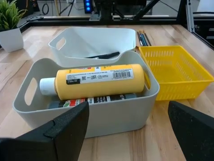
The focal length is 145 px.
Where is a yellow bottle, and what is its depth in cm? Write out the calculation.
Pixel: (99, 80)
Endpoints: (39, 87), (143, 77)
Span in pixels = √((143 - 39)² + (87 - 77)²) = 104 px
True span ≈ 16.5 cm
Distance from the camera = focal length × true span / span in pixels = 145 × 16.5 / 104 = 23.0 cm
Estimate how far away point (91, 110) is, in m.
0.185
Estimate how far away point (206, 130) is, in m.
0.068
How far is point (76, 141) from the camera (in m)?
0.081
